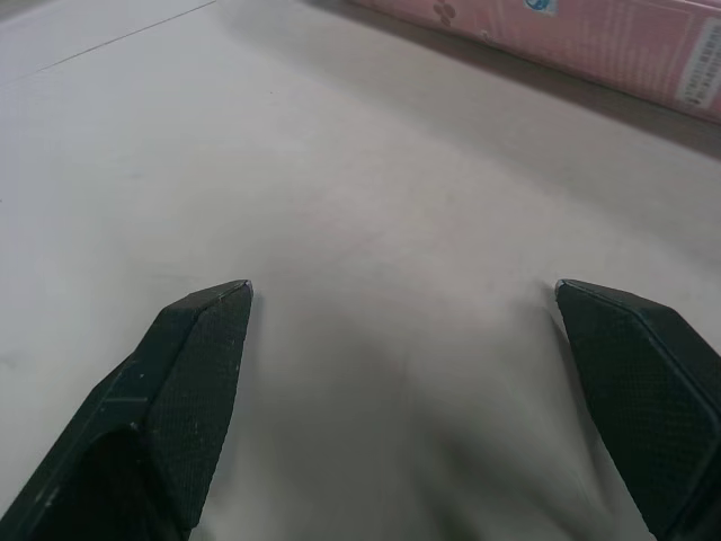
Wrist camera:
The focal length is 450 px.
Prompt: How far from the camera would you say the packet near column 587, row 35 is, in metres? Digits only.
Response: 0.130

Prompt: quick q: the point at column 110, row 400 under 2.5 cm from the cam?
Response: no

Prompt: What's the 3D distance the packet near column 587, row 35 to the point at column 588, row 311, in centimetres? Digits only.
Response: 9.4

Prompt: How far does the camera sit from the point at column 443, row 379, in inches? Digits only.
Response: 3.8

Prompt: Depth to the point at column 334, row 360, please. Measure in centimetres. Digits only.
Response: 10.2

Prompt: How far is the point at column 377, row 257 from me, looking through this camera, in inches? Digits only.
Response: 4.6

